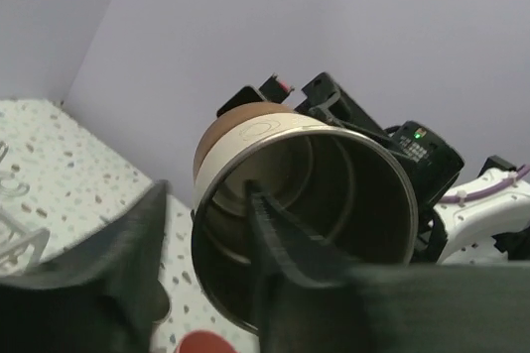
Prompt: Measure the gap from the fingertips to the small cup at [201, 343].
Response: approx 0.324m

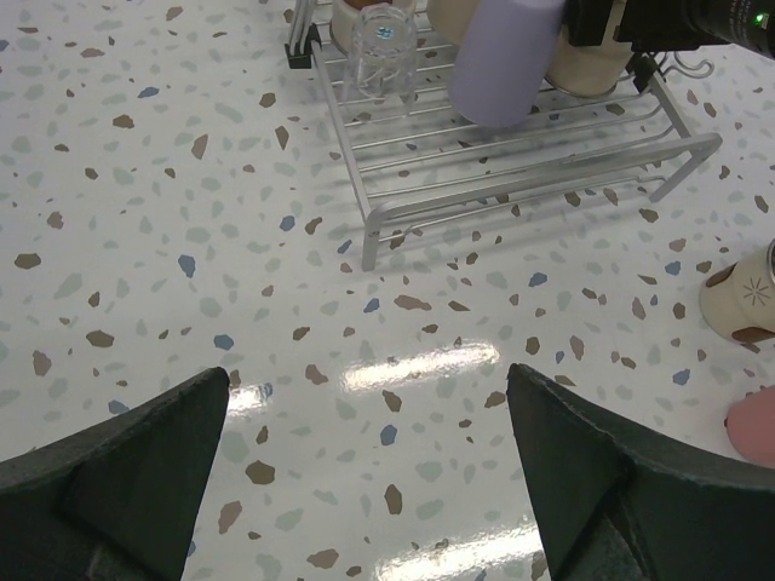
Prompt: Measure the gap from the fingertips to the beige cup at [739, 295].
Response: approx 0.368m

